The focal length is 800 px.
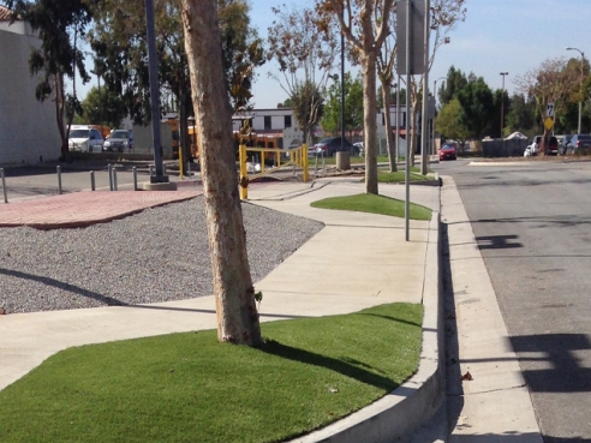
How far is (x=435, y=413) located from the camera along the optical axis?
620cm

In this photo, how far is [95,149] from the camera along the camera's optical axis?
5733cm

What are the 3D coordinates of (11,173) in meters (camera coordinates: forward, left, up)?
(34.63, 12.20, 2.07)

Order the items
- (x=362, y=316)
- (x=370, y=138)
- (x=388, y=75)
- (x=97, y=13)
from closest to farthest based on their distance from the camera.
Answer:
(x=362, y=316) → (x=370, y=138) → (x=388, y=75) → (x=97, y=13)

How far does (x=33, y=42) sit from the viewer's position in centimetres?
4282

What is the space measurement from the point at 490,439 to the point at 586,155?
51929mm

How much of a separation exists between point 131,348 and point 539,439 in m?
3.27

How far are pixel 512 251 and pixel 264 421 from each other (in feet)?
30.1

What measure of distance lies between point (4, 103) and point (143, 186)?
23759 mm

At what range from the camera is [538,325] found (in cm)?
851

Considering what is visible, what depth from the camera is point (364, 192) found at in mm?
22470

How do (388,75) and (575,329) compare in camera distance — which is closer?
(575,329)

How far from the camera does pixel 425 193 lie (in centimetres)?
2550

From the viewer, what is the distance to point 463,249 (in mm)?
14234

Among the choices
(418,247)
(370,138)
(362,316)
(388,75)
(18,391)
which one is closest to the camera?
(18,391)

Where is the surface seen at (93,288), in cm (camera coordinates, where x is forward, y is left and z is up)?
(921, 231, -77)

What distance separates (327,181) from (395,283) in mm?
18651

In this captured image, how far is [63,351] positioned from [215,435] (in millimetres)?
2272

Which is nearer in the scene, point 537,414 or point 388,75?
point 537,414

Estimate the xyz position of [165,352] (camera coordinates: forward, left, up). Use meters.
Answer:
(6.35, 1.03, -1.03)

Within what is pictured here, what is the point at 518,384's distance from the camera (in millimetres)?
6733

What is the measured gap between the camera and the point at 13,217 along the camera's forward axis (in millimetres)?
11978

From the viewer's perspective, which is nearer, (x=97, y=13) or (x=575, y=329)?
(x=575, y=329)
